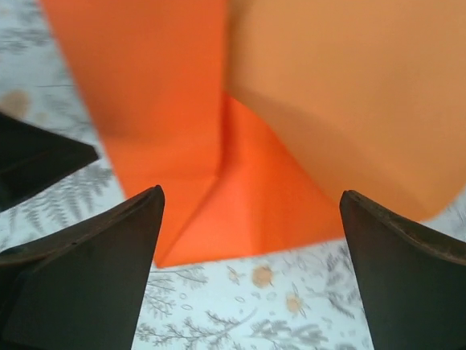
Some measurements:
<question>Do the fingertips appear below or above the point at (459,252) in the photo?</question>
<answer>above</answer>
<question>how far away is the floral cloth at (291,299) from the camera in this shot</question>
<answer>29.7 centimetres</answer>
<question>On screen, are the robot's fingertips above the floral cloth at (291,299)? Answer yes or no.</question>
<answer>yes</answer>
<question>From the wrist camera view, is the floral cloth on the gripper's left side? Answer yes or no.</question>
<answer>no</answer>
